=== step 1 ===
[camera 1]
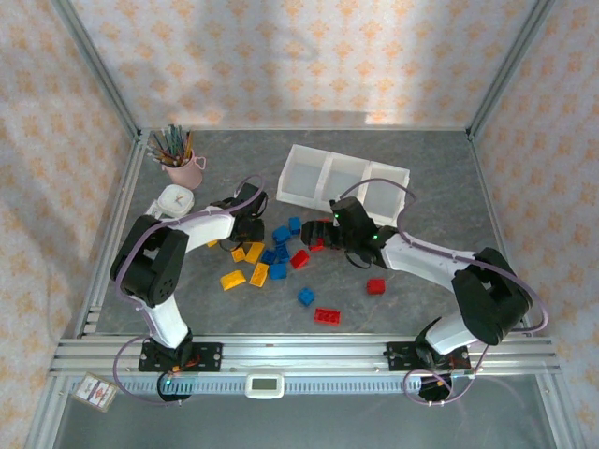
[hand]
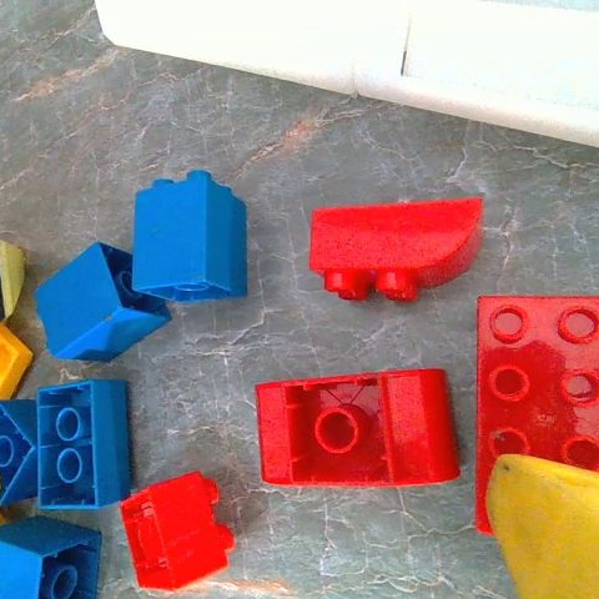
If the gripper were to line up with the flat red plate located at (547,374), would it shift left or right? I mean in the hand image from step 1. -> Right.
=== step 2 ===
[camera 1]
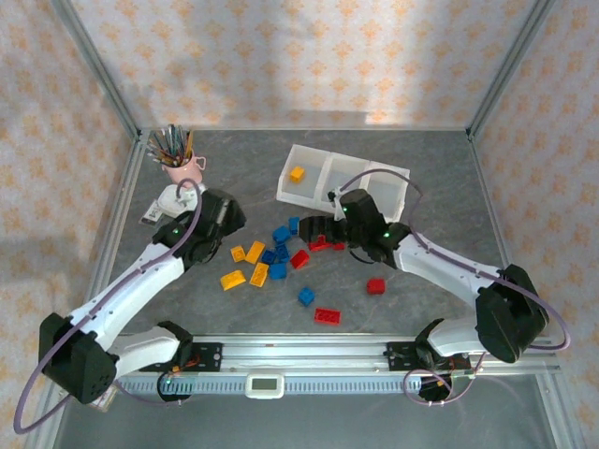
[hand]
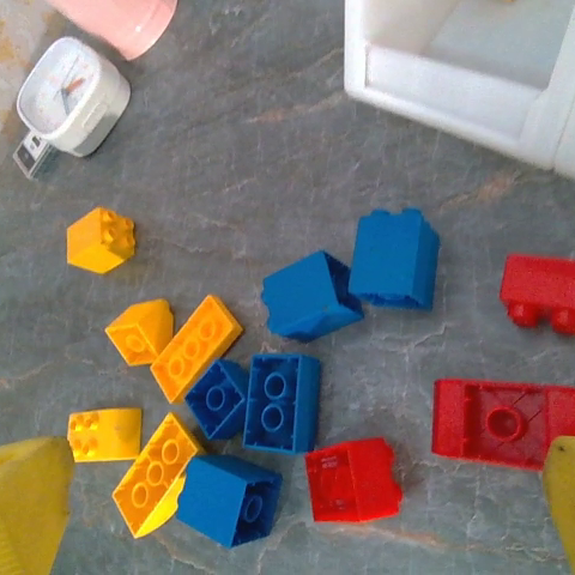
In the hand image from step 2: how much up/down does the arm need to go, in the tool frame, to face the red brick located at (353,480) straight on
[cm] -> Down: 8.4 centimeters.
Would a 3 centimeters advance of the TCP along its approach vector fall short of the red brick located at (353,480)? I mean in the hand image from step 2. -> Yes.
